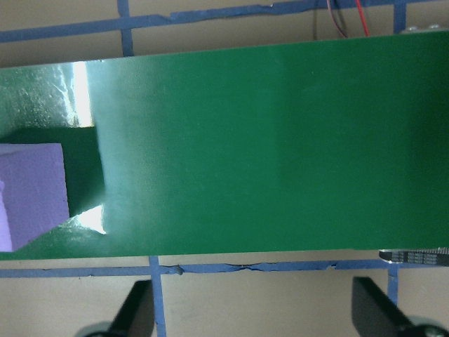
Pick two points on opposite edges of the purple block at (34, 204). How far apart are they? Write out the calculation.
Physical size ~ 6.6 cm
Opposite edges: (34, 144), (34, 239)
Size in the image = 239 - 144 = 95 px
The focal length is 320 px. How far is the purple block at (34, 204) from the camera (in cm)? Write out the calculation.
Depth = focal length * physical size / size in the image = 320 * 6.6 / 95 = 22.2 cm
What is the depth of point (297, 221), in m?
0.241
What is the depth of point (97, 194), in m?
0.250
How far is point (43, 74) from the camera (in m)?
0.234
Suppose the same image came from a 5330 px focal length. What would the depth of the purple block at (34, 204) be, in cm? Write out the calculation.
Depth = focal length * physical size / size in the image = 5330 * 6.6 / 95 = 370.3 cm
